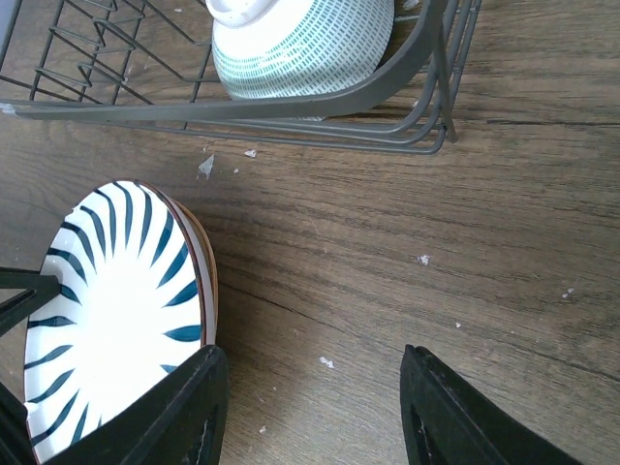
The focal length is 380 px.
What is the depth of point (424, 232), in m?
0.195
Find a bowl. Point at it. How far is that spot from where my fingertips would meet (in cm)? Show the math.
Where the fingertips would meet: at (314, 368), depth ≈ 9.5 cm
Bowl: at (310, 47), depth ≈ 18.0 cm
Ahead = object depth - fingertip depth = 18.0 - 9.5 = 8.5 cm
Right of the fingertips ≈ 0.0 cm
Down from the fingertips ≈ -12.3 cm
Distance = √(ahead² + right² + down²) = √(8.5² + 0.0² + (-12.3)²) = 15.0 cm
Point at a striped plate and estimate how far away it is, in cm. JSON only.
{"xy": [116, 300], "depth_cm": 25.7}
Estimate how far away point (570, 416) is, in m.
0.152
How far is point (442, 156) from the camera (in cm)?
19.7
